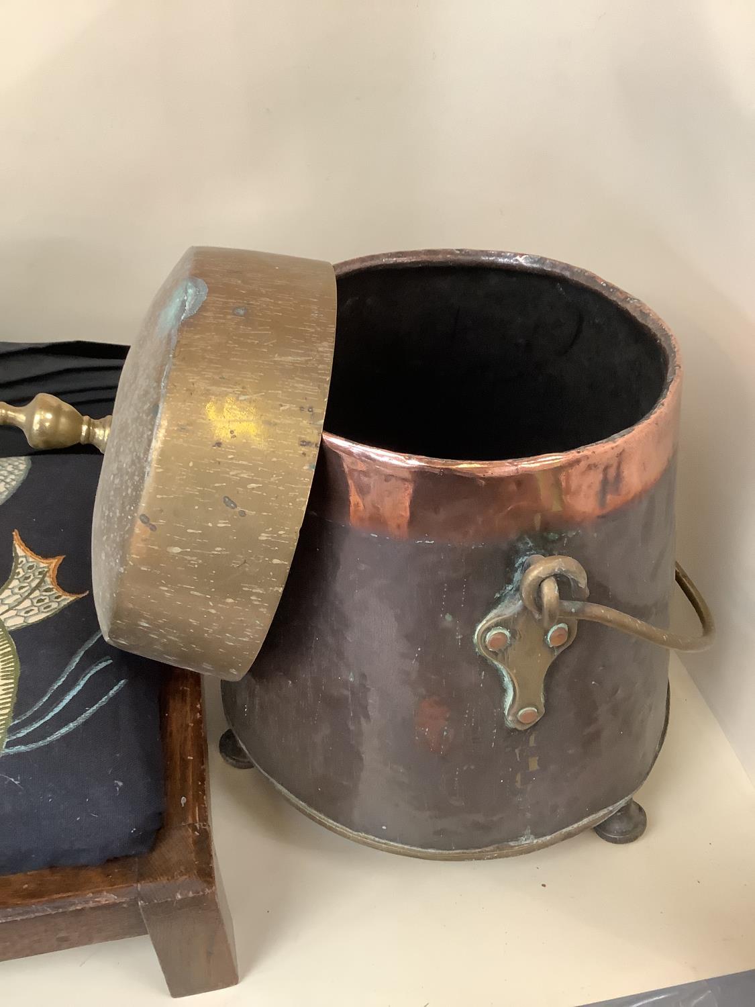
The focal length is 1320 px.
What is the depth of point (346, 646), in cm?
84.1
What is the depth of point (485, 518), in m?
0.78
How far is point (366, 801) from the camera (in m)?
0.90
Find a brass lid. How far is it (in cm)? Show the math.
Position in the image: (213, 456)
Opposite edges: (167, 662), (258, 254)
Span in pixels = √((258 − 167)² + (662 − 254)²) = 418 px
True span ≈ 24.6 cm
Depth = focal length × true span ÷ span in pixels = 1320 × 24.6 ÷ 418 = 77.7 cm
